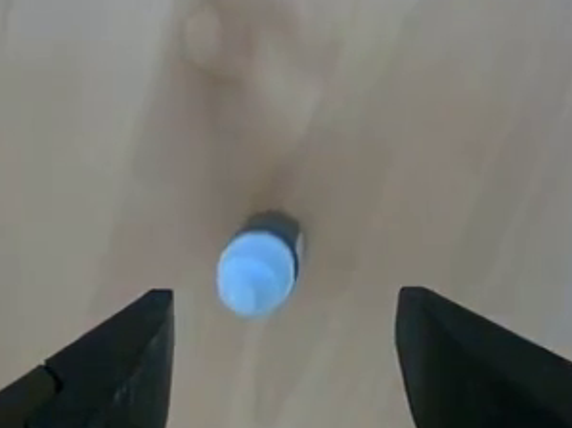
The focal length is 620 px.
Q1. Camera-wise, the surface at (x=238, y=182) or the surface at (x=511, y=369), which is closer?
A: the surface at (x=238, y=182)
B: the surface at (x=511, y=369)
A1. B

Q2. Let me know the depth of the surface at (x=525, y=56).
A: 30.0 cm
B: 9.5 cm
C: 16.9 cm
D: 53.3 cm
A2. C

Q3. If you measured from the camera, how much farther would the surface at (x=236, y=6) be than the surface at (x=71, y=367)?
A: 37.5 cm
B: 19.2 cm
C: 9.8 cm
D: 5.0 cm
A3. C

Q4. Checking: how far is the surface at (x=238, y=182) from the surface at (x=525, y=56)?
A: 2.8 cm
B: 8.3 cm
C: 14.2 cm
D: 4.8 cm
A4. B

Q5. For this image, is the surface at (x=492, y=12) less than 30 cm away from the camera?
A: No
B: Yes
A5. B

Q6. What's the depth of the surface at (x=199, y=29) in this frame?
A: 16.9 cm
B: 4.6 cm
C: 8.8 cm
D: 32.3 cm
A6. A

